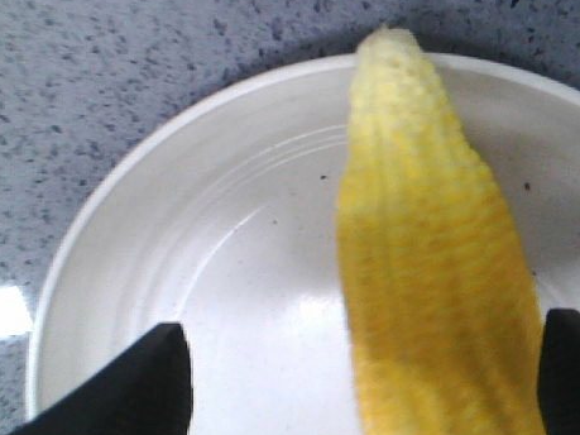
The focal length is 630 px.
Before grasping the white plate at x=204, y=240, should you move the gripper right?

Nope.

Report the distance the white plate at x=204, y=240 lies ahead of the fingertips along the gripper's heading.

~2.3 inches.

